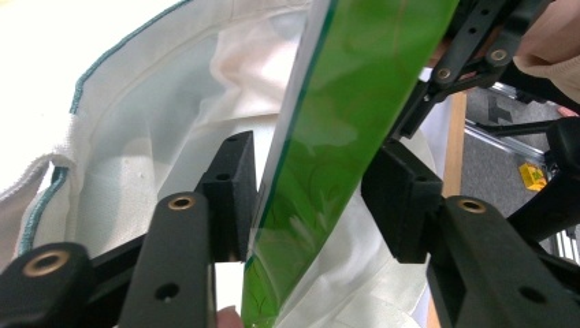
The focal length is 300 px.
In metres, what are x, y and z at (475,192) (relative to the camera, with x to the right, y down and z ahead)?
(0.683, 0.103, 1.088)

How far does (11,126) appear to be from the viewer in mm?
248

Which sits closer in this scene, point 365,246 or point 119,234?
point 119,234

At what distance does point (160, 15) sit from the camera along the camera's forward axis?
0.524ft

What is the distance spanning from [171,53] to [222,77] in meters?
0.08

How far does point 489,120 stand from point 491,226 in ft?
4.85

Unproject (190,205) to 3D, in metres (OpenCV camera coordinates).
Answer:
(-0.025, 0.010, 0.075)

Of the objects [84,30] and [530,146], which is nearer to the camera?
[84,30]

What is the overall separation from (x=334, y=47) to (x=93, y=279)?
0.07 m

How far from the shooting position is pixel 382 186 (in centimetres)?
9.5

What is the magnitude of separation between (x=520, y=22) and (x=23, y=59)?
0.39 m

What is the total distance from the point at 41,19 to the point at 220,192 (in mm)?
375

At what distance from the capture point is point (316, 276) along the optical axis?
0.18 meters

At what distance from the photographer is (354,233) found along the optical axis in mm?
199

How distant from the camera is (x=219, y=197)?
0.08 metres

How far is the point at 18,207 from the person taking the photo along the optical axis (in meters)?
0.11

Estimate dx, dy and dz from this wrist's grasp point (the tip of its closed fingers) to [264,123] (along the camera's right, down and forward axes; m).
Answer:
(-0.030, -0.036, 0.193)

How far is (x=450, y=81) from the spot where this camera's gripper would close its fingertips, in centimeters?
7.8

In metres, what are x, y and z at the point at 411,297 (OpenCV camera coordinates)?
(0.064, 0.070, 0.156)

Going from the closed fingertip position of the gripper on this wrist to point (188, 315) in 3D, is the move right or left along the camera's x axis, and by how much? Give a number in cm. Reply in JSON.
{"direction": "left", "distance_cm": 2.1}

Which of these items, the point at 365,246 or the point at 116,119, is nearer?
the point at 116,119

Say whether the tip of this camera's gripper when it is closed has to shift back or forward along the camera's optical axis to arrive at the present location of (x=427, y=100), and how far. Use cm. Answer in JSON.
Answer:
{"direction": "forward", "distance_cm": 3.2}

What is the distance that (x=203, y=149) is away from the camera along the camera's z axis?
0.894ft

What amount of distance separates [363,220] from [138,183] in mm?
144

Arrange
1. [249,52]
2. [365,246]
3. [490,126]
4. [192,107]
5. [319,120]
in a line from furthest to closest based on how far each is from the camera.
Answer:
[490,126] → [249,52] → [192,107] → [365,246] → [319,120]

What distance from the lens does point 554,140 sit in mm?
365

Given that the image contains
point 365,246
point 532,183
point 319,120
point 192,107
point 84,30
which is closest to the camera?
point 319,120
